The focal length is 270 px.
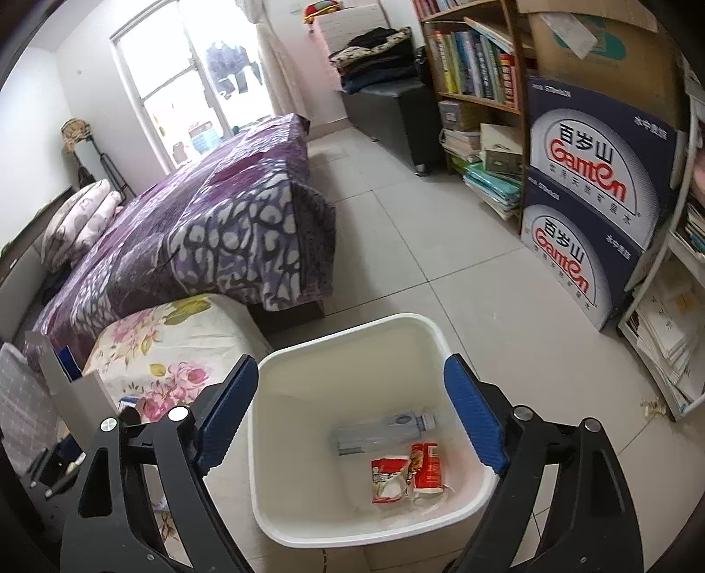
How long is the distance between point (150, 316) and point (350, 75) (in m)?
1.588

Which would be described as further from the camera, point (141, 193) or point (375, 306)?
point (141, 193)

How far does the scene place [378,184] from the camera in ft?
3.681

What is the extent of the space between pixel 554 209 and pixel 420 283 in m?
0.390

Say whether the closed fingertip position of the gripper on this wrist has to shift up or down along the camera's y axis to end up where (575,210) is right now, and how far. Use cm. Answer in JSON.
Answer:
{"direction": "up", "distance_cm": 19.8}

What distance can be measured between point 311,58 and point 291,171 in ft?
6.463

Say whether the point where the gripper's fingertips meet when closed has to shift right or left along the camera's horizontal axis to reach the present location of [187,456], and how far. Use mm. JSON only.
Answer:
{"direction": "left", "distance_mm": 45}

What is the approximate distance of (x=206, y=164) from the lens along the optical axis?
100.4cm

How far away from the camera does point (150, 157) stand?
1831 millimetres

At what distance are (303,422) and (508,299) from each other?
20.18 inches

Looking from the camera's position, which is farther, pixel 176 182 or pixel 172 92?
pixel 172 92

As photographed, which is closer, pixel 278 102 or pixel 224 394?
pixel 224 394

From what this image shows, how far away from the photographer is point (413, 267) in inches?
28.34

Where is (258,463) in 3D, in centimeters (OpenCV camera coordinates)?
(-9.5, 17.8, 22.1)

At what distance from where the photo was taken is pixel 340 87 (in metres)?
1.584

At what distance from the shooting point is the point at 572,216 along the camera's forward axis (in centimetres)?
42.2

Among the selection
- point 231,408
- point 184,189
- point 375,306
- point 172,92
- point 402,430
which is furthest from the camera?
point 172,92

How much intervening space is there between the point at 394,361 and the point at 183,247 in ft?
1.467

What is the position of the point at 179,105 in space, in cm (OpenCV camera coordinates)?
(-159.2, -168.0, 168.6)

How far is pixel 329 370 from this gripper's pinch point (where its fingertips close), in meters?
0.212

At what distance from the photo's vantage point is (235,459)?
0.747ft

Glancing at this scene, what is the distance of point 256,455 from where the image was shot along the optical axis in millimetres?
225

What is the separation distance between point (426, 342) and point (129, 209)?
193.7cm

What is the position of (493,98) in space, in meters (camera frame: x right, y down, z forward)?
(0.413, -0.555, 0.572)

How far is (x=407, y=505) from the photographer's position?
12.81 inches

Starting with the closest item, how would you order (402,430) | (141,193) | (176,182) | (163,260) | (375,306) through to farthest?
1. (402,430)
2. (163,260)
3. (375,306)
4. (176,182)
5. (141,193)

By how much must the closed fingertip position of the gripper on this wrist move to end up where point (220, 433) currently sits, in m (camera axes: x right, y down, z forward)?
(-0.045, 0.011, -0.057)
